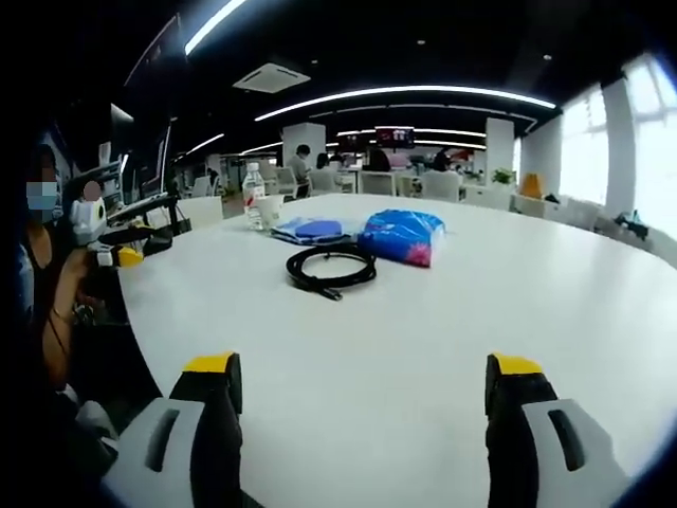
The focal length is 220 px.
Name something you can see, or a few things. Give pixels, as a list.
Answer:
- person (48,286)
- cable (331,267)

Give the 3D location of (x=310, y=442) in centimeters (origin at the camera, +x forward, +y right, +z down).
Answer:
(10.0, -3.0, 11.5)

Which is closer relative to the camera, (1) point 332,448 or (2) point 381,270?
(1) point 332,448

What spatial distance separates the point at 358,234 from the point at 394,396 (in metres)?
0.296

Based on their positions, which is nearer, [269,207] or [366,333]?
[366,333]

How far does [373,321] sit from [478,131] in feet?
19.080

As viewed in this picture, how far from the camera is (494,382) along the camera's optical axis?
71 millimetres

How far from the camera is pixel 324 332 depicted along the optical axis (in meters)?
0.203

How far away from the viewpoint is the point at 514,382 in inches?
2.44

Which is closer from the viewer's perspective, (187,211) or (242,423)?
(242,423)

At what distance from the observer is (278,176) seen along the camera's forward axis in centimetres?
331.8

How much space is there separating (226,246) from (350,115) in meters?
5.452

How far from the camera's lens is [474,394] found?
0.128 meters

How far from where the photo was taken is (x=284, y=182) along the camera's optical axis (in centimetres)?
330.8

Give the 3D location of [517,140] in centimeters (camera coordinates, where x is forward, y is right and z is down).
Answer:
(373.0, 374.5, -274.9)

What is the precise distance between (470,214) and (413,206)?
0.757 ft

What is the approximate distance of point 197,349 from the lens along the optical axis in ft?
0.529

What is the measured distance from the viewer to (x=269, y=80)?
2.634 m
